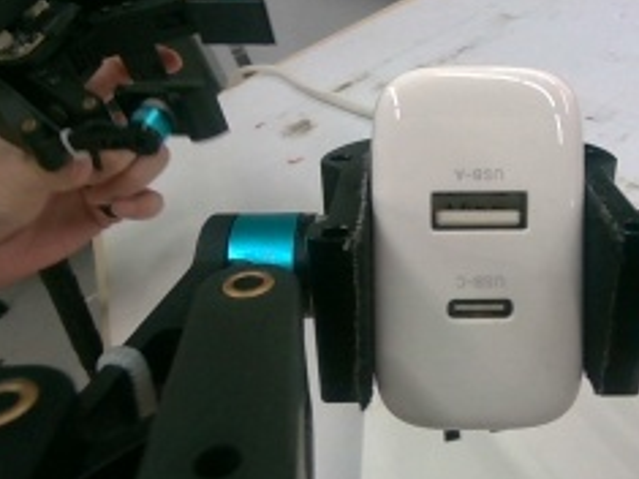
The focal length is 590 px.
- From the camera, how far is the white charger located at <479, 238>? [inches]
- 3.7 in
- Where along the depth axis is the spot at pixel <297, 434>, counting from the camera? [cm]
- 5.6 cm
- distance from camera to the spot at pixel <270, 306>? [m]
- 0.075 m
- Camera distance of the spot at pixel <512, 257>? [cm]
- 9.3 cm
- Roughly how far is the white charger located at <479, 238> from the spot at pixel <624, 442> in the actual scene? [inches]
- 3.8 in
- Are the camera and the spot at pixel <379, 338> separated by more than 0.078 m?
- yes
